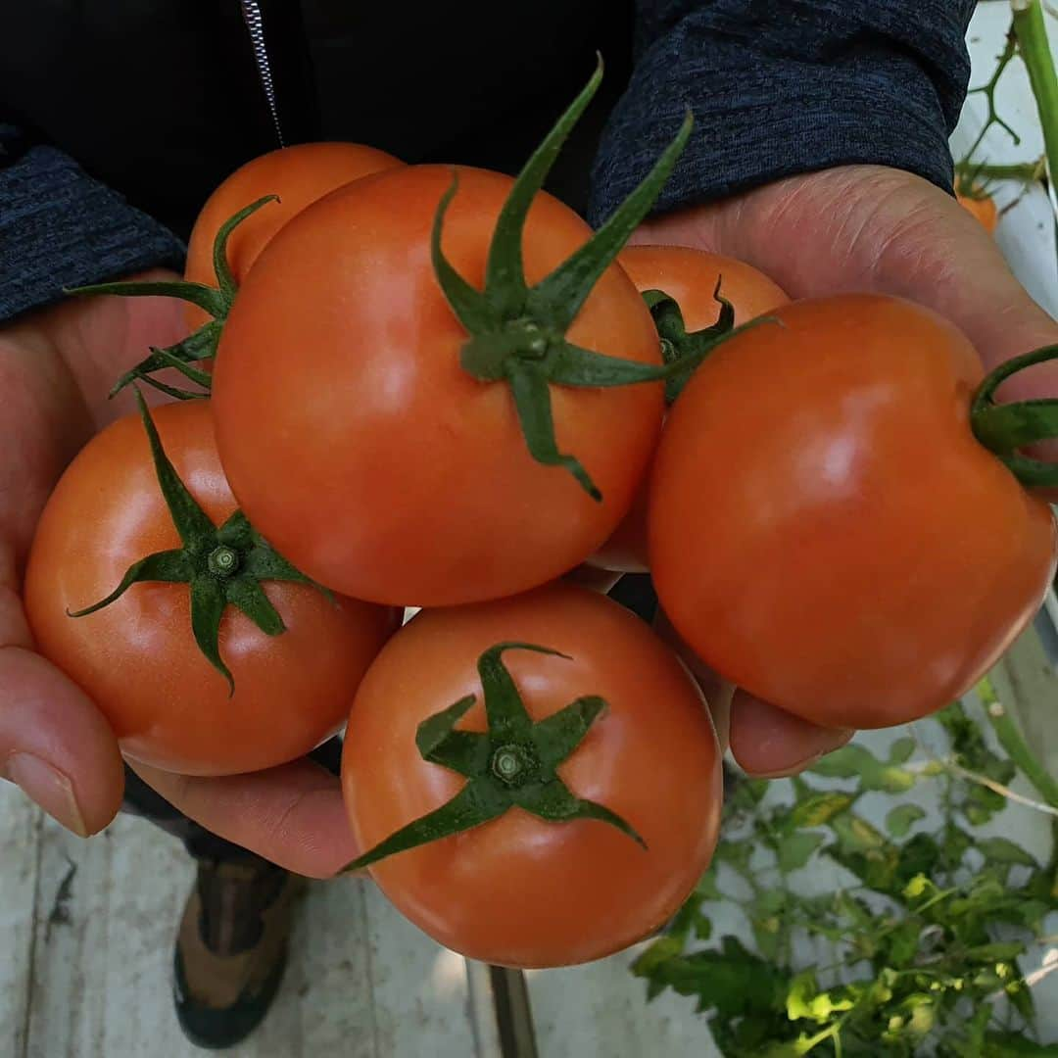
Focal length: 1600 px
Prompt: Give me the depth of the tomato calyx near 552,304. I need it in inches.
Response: 11 in or so.

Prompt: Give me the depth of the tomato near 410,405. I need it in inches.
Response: 11 in or so.

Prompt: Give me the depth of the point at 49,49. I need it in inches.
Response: 16 in or so.

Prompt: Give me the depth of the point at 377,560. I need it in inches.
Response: 12 in or so.

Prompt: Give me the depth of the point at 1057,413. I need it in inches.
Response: 11 in or so.

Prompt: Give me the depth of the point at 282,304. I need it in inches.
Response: 12 in or so.

